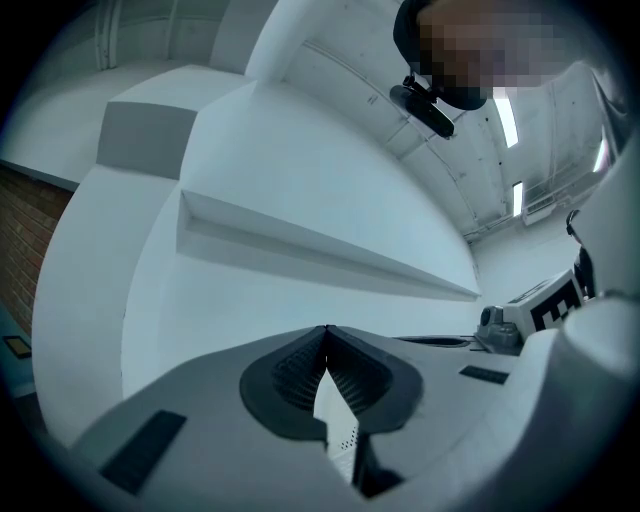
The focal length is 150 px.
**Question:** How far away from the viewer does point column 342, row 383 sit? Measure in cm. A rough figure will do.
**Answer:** Roughly 8 cm.

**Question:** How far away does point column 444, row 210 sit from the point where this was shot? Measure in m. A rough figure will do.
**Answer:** Close to 2.29 m.

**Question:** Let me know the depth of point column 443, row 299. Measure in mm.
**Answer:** I'd say 1361 mm.

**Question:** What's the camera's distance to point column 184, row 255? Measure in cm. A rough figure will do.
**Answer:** Depth: 41 cm.

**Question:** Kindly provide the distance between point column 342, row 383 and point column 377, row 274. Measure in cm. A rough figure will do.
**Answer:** The distance is about 85 cm.

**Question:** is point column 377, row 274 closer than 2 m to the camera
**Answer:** yep

